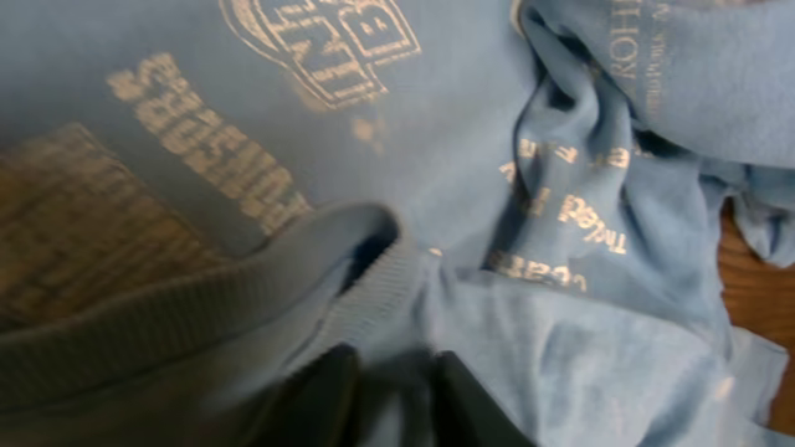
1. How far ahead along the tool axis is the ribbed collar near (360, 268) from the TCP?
0.7 inches
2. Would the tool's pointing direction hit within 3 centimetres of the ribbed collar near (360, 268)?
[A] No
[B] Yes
B
